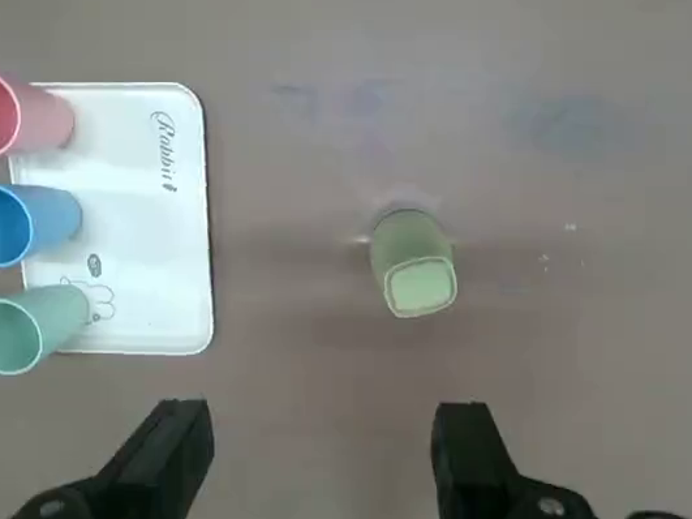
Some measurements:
Of the surface at [89, 370] and the surface at [538, 30], nearest the camera position is the surface at [538, 30].
Of the surface at [688, 192] and the surface at [132, 424], nearest the camera position is the surface at [688, 192].
Seen from the camera, the surface at [86, 222] lies at a depth of 57.8 cm.
The distance between the lens and the surface at [421, 51] is 51.9 cm.
The distance from the surface at [688, 192] to the surface at [89, 370] is 71.8 cm.
